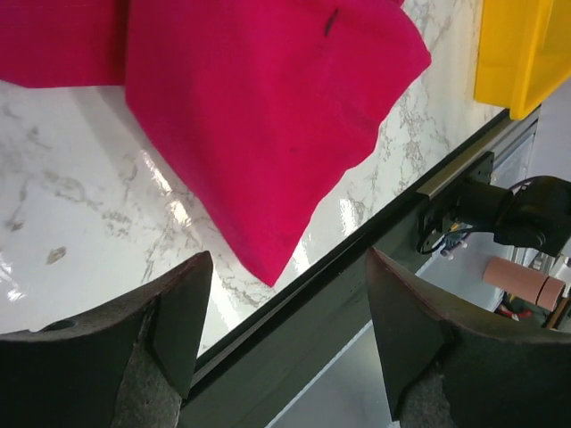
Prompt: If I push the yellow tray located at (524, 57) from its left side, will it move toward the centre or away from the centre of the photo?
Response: away from the centre

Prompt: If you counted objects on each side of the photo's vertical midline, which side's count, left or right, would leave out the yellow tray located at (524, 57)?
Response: left

